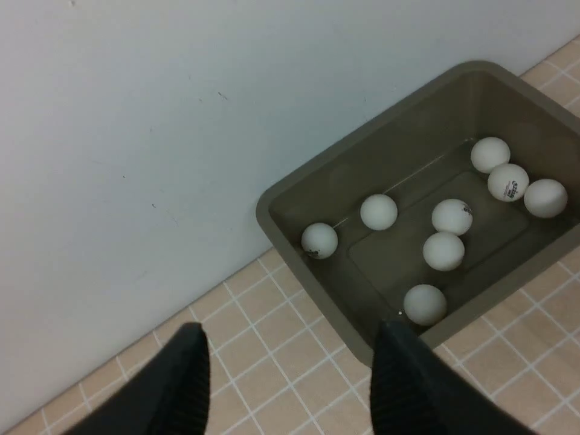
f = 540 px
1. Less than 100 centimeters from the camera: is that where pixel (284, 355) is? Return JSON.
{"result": true}
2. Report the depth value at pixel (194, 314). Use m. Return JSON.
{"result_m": 0.621}
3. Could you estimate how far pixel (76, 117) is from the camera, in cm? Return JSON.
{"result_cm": 40.1}
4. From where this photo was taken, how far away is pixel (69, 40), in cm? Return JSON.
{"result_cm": 36.1}
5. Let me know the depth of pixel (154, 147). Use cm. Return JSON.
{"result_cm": 45.8}
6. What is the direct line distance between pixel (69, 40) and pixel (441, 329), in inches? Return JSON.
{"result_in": 14.0}
